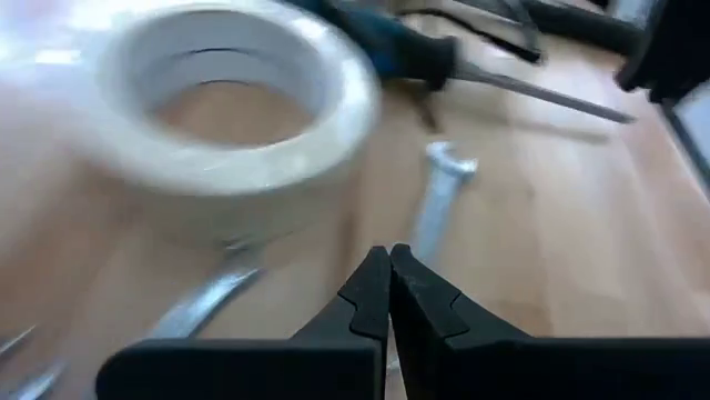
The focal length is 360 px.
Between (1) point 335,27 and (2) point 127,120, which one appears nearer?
(2) point 127,120

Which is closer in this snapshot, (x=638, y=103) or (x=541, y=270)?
(x=541, y=270)

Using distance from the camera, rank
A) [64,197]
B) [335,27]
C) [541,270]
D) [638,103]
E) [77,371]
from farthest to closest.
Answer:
1. [638,103]
2. [335,27]
3. [541,270]
4. [64,197]
5. [77,371]

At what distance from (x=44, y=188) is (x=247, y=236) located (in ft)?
0.25

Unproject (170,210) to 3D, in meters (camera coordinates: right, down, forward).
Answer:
(-0.062, 0.002, 0.119)

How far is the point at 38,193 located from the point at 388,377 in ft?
0.47

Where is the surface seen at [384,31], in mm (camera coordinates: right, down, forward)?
(15, -94, 197)

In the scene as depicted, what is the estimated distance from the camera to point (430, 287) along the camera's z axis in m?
0.08

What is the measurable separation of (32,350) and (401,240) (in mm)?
130

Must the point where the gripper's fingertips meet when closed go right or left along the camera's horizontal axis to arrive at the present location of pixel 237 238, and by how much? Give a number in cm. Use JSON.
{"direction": "left", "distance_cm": 5.5}

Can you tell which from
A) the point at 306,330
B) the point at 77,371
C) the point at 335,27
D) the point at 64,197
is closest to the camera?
the point at 306,330

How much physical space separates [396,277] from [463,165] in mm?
122

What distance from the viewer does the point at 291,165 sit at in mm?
119

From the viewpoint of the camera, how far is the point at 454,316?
6.5 centimetres

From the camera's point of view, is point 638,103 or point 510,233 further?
point 638,103

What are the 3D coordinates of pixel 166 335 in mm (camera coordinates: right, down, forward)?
(-62, 43, 116)

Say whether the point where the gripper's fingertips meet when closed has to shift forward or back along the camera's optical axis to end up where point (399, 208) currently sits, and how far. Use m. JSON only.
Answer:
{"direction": "forward", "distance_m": 0.058}

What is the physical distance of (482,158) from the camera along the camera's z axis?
0.20m

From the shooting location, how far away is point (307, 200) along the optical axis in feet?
0.44

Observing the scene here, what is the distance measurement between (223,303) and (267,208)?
1.47 inches

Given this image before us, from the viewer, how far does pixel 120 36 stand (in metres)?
0.14

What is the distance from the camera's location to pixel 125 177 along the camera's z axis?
108 mm

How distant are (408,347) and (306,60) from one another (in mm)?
134

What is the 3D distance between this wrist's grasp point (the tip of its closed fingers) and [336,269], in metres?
0.04

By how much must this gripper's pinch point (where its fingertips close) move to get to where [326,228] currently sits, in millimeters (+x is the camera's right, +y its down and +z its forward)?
(-23, -9, 43)

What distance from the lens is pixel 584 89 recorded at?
0.27 meters

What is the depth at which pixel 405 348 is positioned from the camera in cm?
8.2
